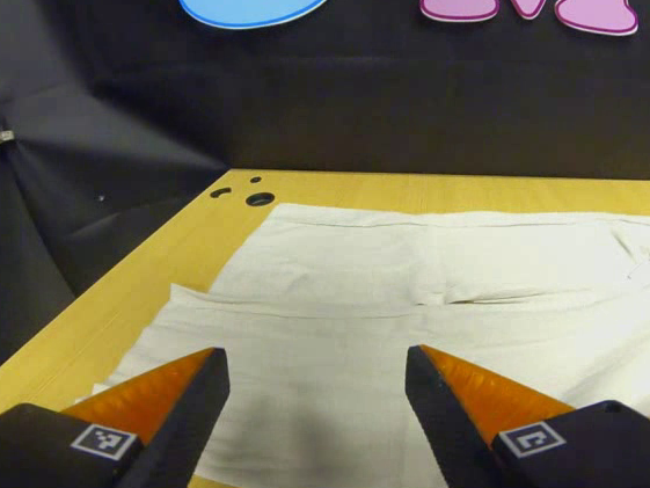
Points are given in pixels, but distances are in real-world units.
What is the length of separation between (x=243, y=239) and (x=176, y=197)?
0.340 m

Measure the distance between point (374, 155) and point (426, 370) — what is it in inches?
21.12

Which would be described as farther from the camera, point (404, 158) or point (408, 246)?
point (404, 158)

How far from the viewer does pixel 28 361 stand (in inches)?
12.62

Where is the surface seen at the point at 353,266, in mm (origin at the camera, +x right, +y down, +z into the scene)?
(36, 31, 457)

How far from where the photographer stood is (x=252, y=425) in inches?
10.84

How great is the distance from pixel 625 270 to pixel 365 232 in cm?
37.4

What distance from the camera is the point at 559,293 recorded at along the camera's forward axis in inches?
14.22

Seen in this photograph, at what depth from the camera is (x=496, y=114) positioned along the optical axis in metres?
0.495

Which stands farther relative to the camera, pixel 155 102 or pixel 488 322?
pixel 155 102

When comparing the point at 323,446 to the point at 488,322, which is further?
the point at 488,322

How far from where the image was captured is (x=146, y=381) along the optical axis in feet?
0.390

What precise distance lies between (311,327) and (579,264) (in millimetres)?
345

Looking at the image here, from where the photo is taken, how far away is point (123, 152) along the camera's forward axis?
0.685 m

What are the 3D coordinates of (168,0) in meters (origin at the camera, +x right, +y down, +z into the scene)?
(-0.256, -0.435, 0.435)

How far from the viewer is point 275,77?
0.530 meters

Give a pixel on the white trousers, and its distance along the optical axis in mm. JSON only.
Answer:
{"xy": [455, 320], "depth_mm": 358}

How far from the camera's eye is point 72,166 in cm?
64.3
